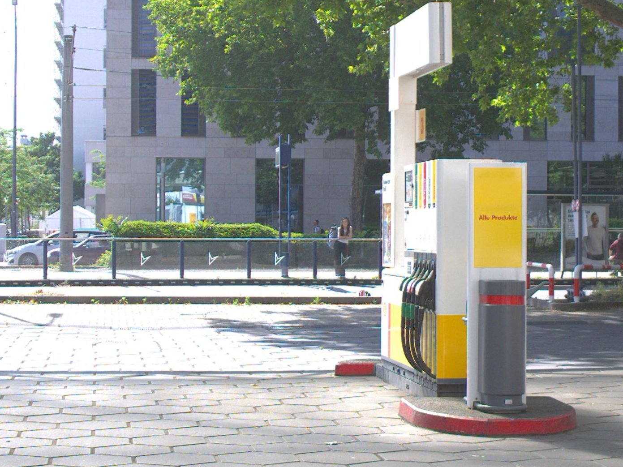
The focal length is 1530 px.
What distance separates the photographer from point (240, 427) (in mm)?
10812

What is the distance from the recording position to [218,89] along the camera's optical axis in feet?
210

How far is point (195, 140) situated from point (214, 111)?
5.74 ft

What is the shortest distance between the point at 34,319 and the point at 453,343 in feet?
40.3

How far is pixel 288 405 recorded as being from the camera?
12.3 m

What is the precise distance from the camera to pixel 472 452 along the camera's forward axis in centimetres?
990

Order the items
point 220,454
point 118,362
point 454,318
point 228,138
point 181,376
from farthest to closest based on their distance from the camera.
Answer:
point 228,138 > point 118,362 > point 181,376 > point 454,318 > point 220,454

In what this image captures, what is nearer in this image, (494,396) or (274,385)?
(494,396)

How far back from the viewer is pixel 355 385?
45.4 feet

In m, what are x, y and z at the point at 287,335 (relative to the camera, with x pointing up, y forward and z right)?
(-1.40, 21.27, -0.33)

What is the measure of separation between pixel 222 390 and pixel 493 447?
3.80 metres

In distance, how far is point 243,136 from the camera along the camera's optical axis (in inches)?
3046

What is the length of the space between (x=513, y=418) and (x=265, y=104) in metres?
52.8

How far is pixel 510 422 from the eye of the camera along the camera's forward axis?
411 inches

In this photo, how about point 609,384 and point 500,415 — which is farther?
point 609,384

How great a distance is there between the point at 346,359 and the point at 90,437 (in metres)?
6.75

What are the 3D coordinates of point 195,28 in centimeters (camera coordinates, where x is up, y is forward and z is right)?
(847, 6379, -485)

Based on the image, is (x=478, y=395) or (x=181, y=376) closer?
(x=478, y=395)

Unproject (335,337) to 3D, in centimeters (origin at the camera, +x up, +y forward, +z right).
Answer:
(-139, 2054, 32)

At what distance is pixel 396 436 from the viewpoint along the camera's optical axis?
10.6 metres

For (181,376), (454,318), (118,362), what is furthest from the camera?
(118,362)

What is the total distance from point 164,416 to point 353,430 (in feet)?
5.17

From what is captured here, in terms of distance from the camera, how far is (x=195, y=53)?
63.1 metres
